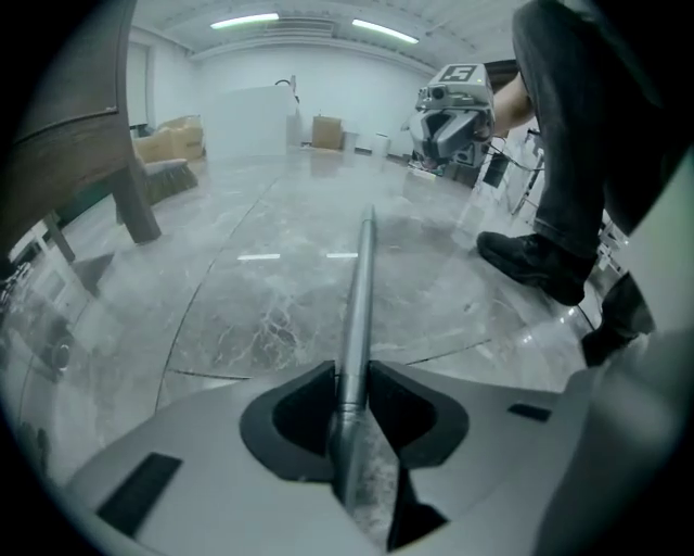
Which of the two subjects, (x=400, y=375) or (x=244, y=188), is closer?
(x=400, y=375)

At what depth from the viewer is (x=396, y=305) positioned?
165 mm

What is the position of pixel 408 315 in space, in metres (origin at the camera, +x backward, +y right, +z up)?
(-0.158, 0.057, -0.036)

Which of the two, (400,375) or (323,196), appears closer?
(400,375)

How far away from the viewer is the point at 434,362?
0.125 meters

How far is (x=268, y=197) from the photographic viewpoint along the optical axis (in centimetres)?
32.9

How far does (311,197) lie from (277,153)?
1237 mm

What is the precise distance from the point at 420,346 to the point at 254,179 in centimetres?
62.3

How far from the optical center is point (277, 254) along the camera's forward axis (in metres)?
0.191

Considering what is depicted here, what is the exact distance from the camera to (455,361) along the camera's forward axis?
0.127 metres

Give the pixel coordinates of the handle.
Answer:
[360, 293]

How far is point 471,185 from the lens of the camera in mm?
2180

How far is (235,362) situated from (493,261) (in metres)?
0.418

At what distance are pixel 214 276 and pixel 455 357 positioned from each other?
262 millimetres

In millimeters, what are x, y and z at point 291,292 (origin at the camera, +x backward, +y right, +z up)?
(-155, -59, -13)

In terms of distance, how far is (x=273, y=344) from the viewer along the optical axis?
116 mm

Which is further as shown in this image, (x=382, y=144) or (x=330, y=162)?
(x=382, y=144)

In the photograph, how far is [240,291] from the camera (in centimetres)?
14.5
